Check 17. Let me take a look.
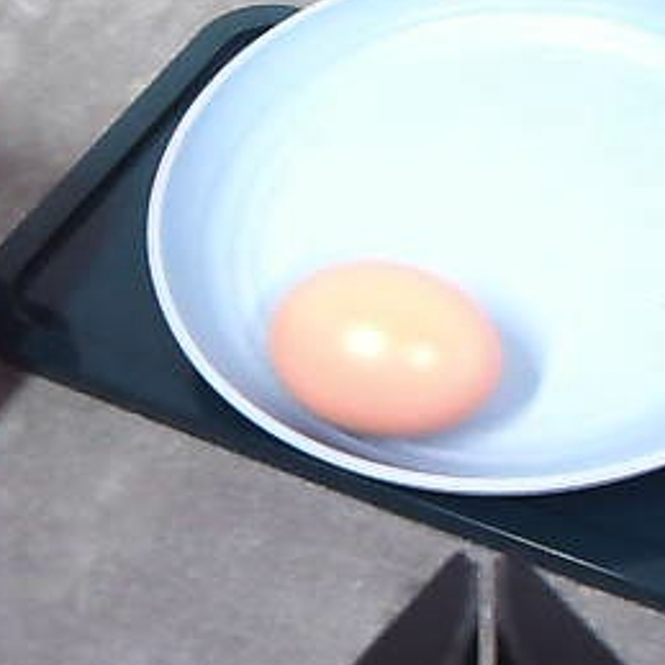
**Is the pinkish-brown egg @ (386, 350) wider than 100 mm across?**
No.

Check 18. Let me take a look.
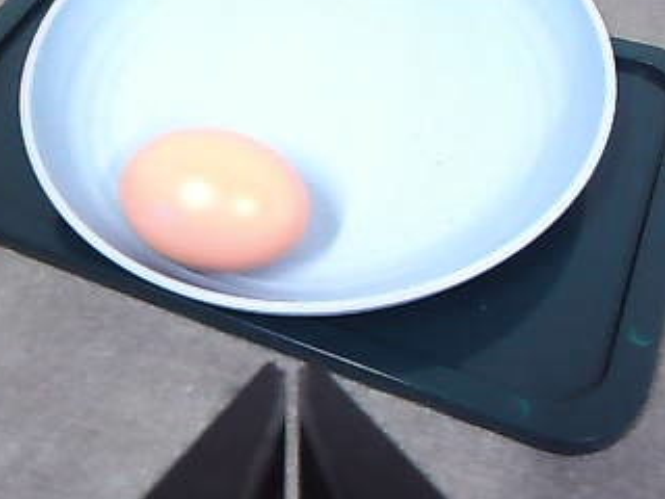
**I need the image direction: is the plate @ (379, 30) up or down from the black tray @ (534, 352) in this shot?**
Up.

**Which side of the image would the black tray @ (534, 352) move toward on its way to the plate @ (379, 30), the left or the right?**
Left.

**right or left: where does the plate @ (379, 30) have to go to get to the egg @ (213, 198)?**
Left.

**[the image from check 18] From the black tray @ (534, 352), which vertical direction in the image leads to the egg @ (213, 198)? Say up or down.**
Up.

